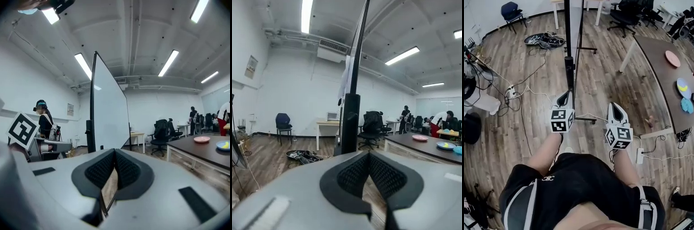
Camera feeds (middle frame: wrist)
Estimate how far from the lens point (372, 100) is. (Unit: feet) Reply in plain English.
=> The distance from the camera to point (372, 100) is 12.6ft.
How far does point (340, 38) lie from the point of view of this shot? (Unit: feet) Reply in plain English.
=> The distance between the lens and point (340, 38) is 7.9ft.
How far from the camera would you say the post located at (350, 121) is? (Unit: feet) Reply in plain English.
=> The post located at (350, 121) lies at roughly 0.6ft from the camera.
camera distance: point (418, 40) less than point (379, 86)? (yes/no)
=> yes
Tell me the distance between the post located at (350, 121) and point (361, 108). (Unit: feet) Reply in plain English.
=> Going straight from the post located at (350, 121) to point (361, 108) covers 11.7ft.
